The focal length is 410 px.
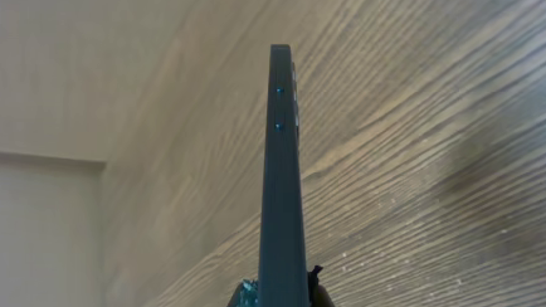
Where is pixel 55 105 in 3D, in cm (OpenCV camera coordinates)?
(-39.9, -8.9, 77.1)

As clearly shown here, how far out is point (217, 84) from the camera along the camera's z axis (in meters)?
0.540

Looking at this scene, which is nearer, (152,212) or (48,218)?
(152,212)

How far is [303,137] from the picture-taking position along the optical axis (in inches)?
15.01

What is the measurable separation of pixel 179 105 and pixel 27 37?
0.820ft

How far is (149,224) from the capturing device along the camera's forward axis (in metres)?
0.696

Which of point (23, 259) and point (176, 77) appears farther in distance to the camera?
point (23, 259)

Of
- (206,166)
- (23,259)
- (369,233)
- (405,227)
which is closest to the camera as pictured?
(405,227)

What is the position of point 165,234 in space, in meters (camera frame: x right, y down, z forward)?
(-0.164, 0.124, 0.633)

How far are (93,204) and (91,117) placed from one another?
0.852 feet

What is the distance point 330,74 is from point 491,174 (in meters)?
0.169

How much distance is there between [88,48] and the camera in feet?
2.218

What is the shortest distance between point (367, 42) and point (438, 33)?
6.5 cm

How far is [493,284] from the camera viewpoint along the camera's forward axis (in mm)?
226

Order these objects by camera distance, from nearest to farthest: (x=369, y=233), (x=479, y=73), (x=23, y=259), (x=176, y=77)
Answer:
1. (x=479, y=73)
2. (x=369, y=233)
3. (x=176, y=77)
4. (x=23, y=259)

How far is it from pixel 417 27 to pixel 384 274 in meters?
0.180

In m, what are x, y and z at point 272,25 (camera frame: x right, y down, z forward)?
(0.000, -0.140, 0.447)

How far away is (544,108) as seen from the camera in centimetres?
21.4

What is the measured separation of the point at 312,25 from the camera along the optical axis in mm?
388

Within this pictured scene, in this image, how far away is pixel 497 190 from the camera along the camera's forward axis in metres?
0.230

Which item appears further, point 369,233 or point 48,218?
point 48,218

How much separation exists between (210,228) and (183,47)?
0.305m

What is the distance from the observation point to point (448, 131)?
0.852 ft
